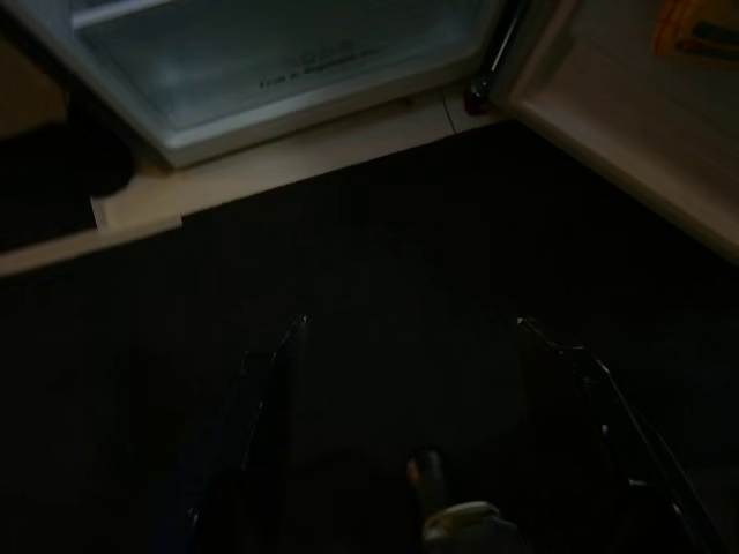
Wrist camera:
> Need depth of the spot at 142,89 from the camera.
It's about 445 mm away.
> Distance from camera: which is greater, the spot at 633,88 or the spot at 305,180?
The spot at 305,180 is farther.
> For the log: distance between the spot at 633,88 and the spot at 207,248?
It's about 464 mm.
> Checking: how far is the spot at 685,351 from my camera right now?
About 523 mm.
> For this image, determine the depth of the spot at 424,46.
The spot at 424,46 sits about 509 mm away.
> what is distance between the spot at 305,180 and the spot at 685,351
Just about 477 mm.
